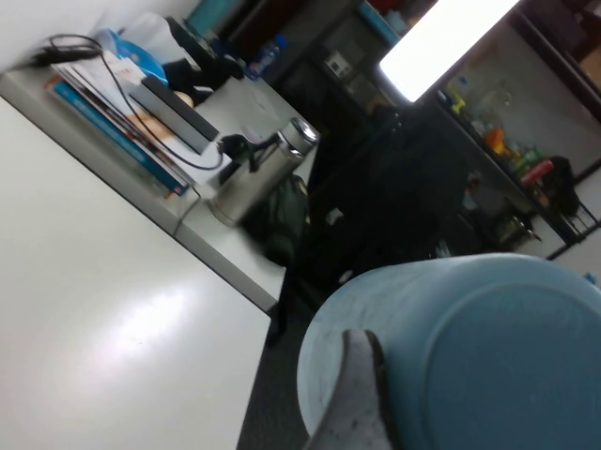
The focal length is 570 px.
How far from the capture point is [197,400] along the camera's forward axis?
74.2 centimetres

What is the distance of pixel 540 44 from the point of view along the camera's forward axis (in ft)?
9.157

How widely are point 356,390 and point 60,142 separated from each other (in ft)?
3.069

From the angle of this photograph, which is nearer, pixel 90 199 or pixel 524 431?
pixel 524 431

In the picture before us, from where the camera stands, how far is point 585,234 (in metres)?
2.796

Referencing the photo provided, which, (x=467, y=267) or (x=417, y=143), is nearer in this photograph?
(x=467, y=267)

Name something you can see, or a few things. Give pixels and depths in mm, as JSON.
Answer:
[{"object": "cup", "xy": [488, 356], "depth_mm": 100}]

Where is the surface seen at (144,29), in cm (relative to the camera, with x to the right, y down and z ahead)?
(-32.0, -42.6, 119.6)

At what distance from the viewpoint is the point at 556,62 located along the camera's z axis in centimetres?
280.4

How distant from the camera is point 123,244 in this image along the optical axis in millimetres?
866

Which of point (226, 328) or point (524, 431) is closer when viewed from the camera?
point (524, 431)

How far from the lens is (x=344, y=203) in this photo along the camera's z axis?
2.134 meters

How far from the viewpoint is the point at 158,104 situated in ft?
3.266

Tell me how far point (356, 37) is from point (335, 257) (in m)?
1.156

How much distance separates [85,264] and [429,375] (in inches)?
29.15

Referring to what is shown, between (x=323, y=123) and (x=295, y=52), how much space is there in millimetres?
373

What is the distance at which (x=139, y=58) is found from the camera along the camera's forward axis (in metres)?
1.142

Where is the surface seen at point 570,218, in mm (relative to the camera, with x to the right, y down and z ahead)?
(1388, -70, 2905)
